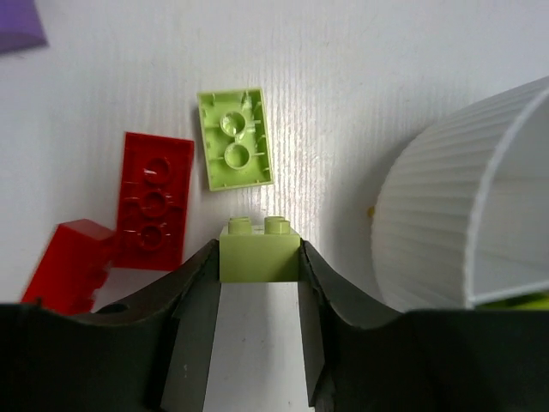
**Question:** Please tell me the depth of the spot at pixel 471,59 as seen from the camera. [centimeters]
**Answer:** 20.7 cm.

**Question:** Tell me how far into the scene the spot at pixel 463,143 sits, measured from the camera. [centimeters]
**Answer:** 12.5 cm.

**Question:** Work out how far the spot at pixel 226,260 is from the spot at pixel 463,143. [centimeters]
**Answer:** 10.0 cm.

